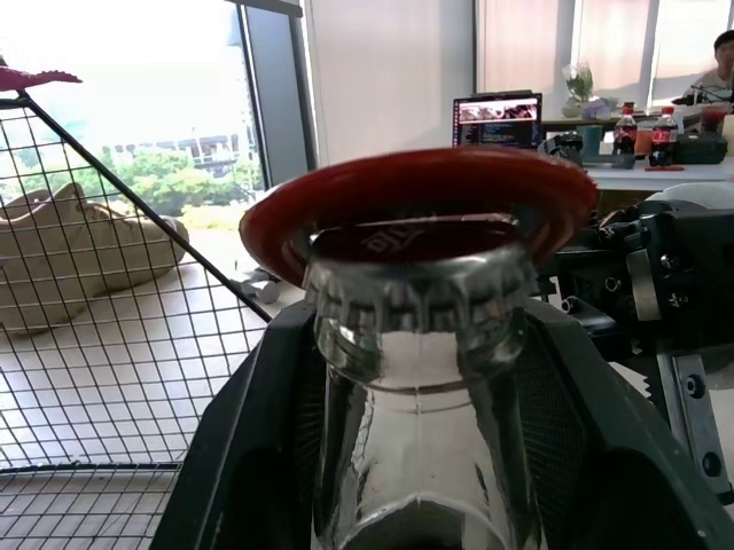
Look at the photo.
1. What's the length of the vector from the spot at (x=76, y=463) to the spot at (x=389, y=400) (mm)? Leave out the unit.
273
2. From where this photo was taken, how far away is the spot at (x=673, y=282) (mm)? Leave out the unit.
142
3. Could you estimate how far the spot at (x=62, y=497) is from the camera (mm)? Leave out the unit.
242
